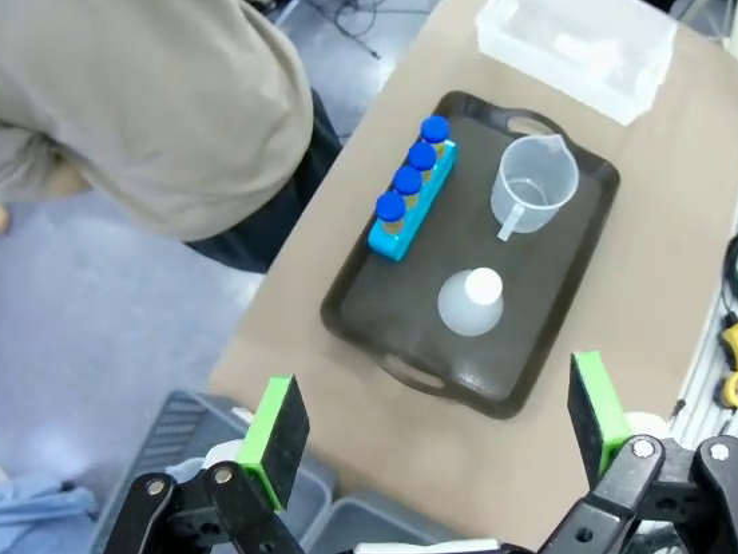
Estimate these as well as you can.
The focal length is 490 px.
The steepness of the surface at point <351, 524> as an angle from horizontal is 2°.
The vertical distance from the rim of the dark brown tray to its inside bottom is 0.025 m.
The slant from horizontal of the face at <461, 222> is 1°.
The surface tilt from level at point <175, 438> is 87°.
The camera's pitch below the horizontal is 78°.
